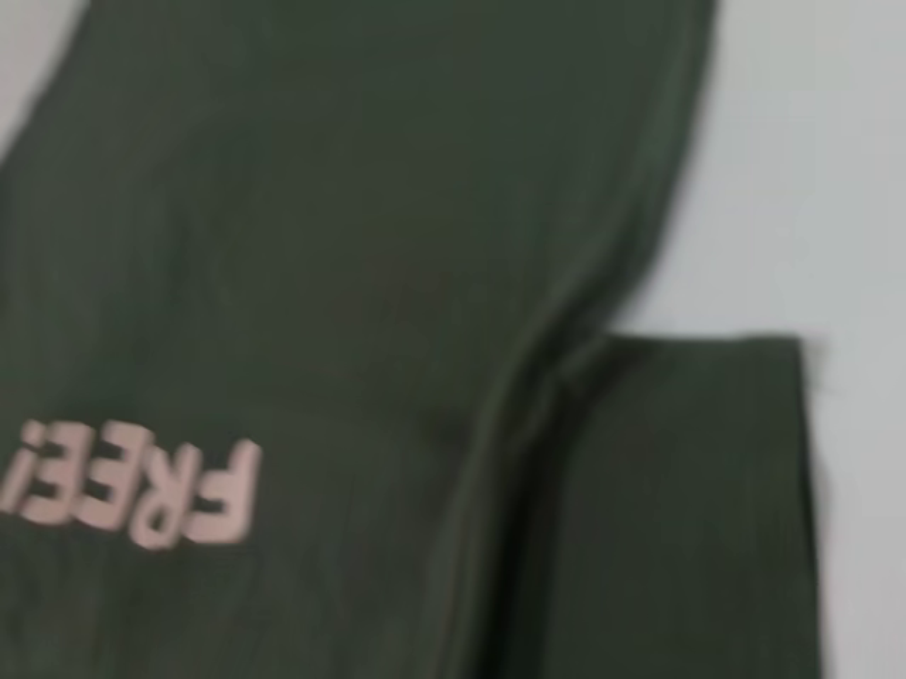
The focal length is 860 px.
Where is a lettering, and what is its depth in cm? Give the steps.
Location: (136, 487)
Edge pixels: (123, 527), (137, 425)
Span in pixels = √((137 − 123)² + (527 − 425)²) = 103 px
Actual span ≈ 5.4 cm
Distance from the camera = focal length × actual span ÷ span in pixels = 860 × 5.4 ÷ 103 = 45.1 cm
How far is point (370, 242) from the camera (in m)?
0.434
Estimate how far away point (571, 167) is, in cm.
39.6
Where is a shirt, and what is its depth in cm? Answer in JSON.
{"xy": [353, 212], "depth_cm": 45.0}
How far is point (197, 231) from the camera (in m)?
0.505
